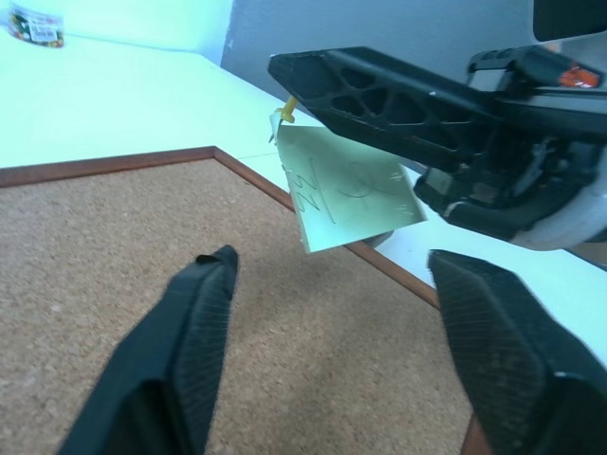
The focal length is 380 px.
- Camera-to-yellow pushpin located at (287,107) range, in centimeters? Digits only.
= 13.7
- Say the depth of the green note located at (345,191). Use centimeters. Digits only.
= 14.8
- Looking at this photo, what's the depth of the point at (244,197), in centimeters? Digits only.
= 28.7
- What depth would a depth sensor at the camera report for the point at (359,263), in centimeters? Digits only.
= 26.4
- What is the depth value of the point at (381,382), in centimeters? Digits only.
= 17.8
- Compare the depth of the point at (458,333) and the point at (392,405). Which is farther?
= point at (392,405)
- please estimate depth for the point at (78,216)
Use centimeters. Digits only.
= 20.3
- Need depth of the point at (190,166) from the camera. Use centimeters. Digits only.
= 29.9
